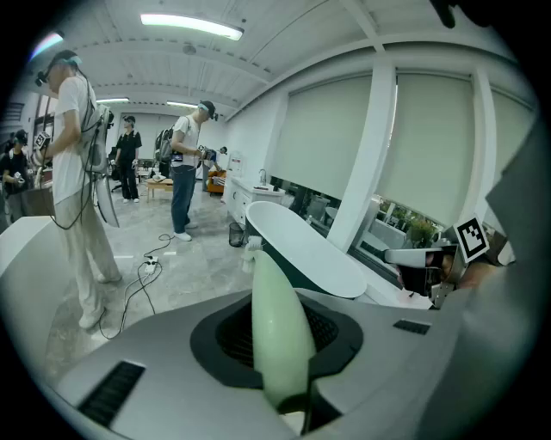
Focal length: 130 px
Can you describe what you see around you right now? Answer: I'm in a bright white room with a shiny tiled floor, long ceiling lights and large windows with pale blinds. Several people are standing around, some wearing headgear and backpacks with cables. A pale green pointed finger sticks out in front of me, and there's a white-lined tub beside the windows.
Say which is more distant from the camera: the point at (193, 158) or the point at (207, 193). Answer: the point at (207, 193)
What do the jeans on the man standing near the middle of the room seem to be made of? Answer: Blue denim.
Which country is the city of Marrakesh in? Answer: Marrakesh is in Morocco.
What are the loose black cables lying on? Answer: The tiled floor.
